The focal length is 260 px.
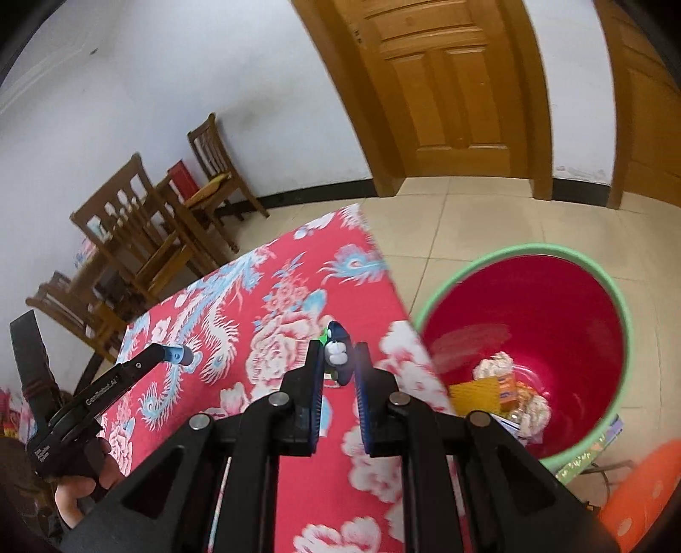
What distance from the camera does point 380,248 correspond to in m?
1.176

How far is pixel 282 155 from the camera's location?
1.531 m

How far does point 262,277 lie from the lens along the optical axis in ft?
1.207

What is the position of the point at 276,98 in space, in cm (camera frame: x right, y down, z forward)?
(-35.1, -105.3, 120.2)

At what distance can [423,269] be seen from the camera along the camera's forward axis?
998 millimetres

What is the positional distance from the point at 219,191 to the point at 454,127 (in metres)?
1.484

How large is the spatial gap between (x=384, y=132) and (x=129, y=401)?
1.535 metres

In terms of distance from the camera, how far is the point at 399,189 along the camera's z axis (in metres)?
1.452

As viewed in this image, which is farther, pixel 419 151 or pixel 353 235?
pixel 419 151

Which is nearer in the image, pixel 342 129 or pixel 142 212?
pixel 142 212

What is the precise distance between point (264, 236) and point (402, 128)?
1126 millimetres

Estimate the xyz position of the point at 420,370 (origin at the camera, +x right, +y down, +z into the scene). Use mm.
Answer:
(65, 69, 191)

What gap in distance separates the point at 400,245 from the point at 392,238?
68 millimetres

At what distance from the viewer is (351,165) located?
1.402 m

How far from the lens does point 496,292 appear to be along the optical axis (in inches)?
11.39

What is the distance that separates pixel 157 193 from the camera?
94.5cm

